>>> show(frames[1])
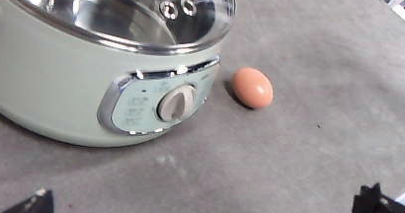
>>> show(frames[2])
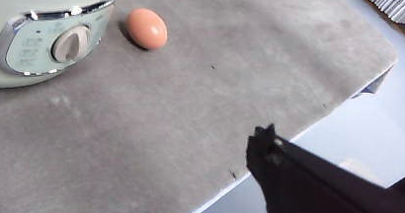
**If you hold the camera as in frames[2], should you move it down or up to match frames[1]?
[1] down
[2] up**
2

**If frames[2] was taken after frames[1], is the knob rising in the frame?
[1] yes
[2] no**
1

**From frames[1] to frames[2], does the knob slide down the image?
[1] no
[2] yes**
1

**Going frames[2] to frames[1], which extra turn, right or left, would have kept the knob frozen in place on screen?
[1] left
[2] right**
2

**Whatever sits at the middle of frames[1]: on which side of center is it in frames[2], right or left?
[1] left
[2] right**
1

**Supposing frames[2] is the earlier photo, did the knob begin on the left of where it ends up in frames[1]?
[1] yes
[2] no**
1

